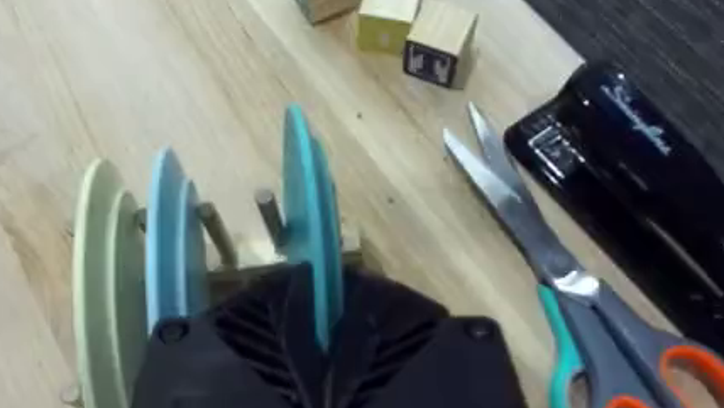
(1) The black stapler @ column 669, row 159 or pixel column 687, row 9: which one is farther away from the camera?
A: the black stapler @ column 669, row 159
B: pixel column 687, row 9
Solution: B: pixel column 687, row 9
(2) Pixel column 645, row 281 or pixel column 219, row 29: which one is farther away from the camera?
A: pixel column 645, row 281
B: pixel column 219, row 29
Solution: B: pixel column 219, row 29
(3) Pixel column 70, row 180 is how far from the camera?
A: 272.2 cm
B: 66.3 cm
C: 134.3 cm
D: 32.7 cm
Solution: D: 32.7 cm
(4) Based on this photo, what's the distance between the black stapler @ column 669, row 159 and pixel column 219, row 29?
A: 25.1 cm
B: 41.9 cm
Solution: A: 25.1 cm
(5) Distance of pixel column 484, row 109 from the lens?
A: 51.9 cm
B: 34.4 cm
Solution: B: 34.4 cm
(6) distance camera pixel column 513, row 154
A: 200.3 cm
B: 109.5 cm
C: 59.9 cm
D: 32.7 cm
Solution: D: 32.7 cm
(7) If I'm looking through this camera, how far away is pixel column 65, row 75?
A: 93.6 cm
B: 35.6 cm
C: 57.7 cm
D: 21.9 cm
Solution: B: 35.6 cm
